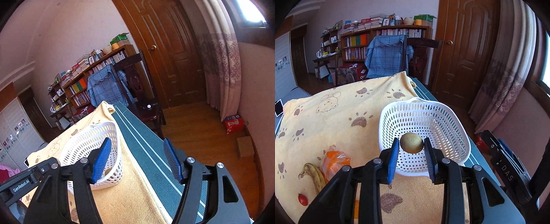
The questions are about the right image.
Next: pixel [338, 44] or the yellow bear-print towel at [344, 110], which is closer to the camera?
yellow bear-print towel at [344, 110]

Depth reading at pixel [381, 97] (cm)? Digits only.
34.6

Estimate the distance between the camera and pixel [450, 55]. Use cm. Digits only.
118.8

depth of the dark chair at [422, 52]
Use cm. Digits only.
99.3

I need to know: is the brown door at [464, 48] nearer the camera than the round yellow-green fruit at [411, 144] is?
Nope

please estimate depth for the white perforated basket at [446, 120]
Use cm. Digits only.
24.5

Could you tell me how far apart the yellow bear-print towel at [344, 110] and the white perforated basket at [446, 120] really are (cm)? Digits only.
30.6

What's the 3D distance the round yellow-green fruit at [411, 144] to pixel [358, 76] (cm)? Digits only.
150.3

